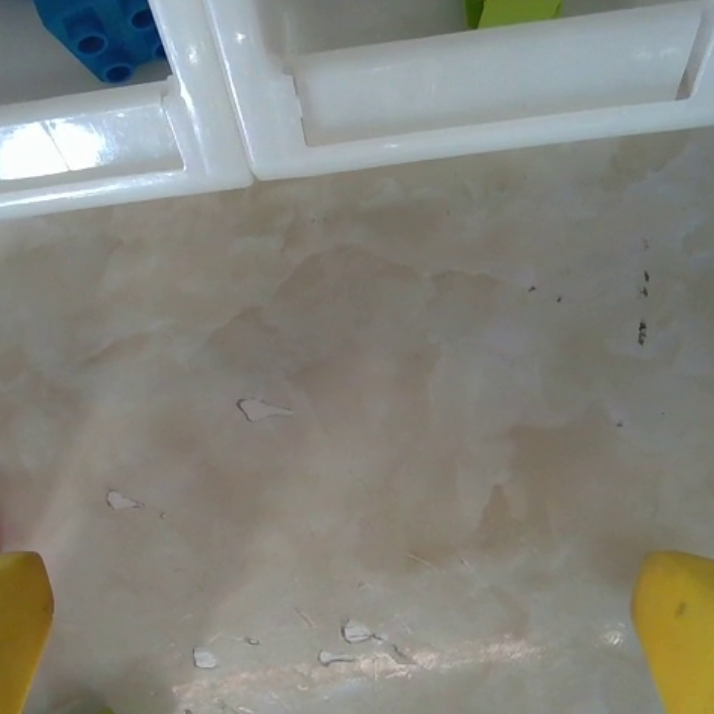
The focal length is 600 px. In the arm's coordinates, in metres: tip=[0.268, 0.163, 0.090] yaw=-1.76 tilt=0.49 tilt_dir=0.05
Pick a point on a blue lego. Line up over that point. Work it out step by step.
Blue lego: pixel (106, 27)
Spot straight below the gripper: (374, 483)
Error right in the image ~ -0.071 m
Error up in the image ~ 0.128 m
Image right, in the arm's axes = (cos(yaw), sin(yaw)) = (cos(-1.76), sin(-1.76)) = (-0.188, -0.982)
Image up, in the arm's axes = (-sin(yaw), cos(yaw)) = (0.982, -0.188)
Move = error right * image right + error up * image up = -0.071 * (-0.188, -0.982) + 0.128 * (0.982, -0.188) = (0.139, 0.046) m
New position = tip + move = (0.268, 0.163) + (0.139, 0.046) = (0.407, 0.209) m
Distance to move = sqrt(0.139**2 + 0.046**2) = 0.146 m
Lined up before the move (within 0.02 m)? 0.146 >= 0.02, so no
